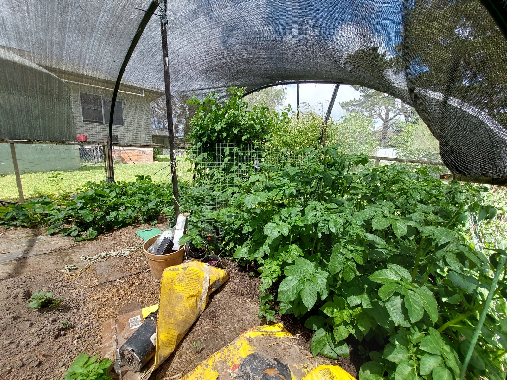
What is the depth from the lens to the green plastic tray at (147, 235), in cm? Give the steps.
Edges: (137, 235), (162, 231)
True size across the view ~ 36.7 cm
Size in the image = sqrt((162 - 137)**2 + (235 - 231)**2) = 25 px
Focal length ~ 180 px
Distance from the camera = focal length * true size / size in the image = 180 * 36.7 / 25 = 264.2 cm
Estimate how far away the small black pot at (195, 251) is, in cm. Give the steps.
Edges: (185, 250), (206, 250)
True size across the view ~ 22.1 cm
Size in the image = 206 - 185 = 21 px
Distance from the camera = focal length * true size / size in the image = 180 * 22.1 / 21 = 189.4 cm
